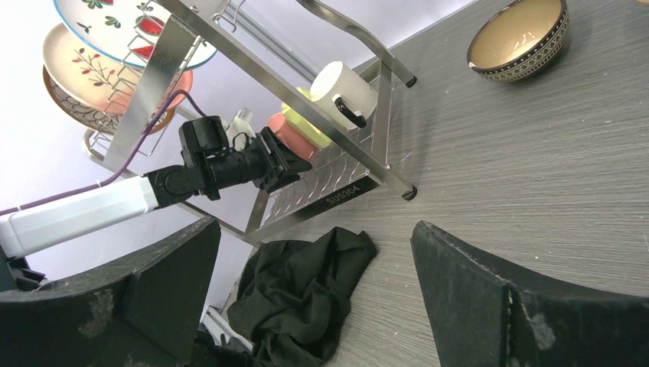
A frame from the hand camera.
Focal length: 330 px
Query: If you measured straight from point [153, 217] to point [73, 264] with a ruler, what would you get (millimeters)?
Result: Close to 178 millimeters.
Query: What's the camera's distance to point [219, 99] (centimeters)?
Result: 88.3 centimeters from the camera.
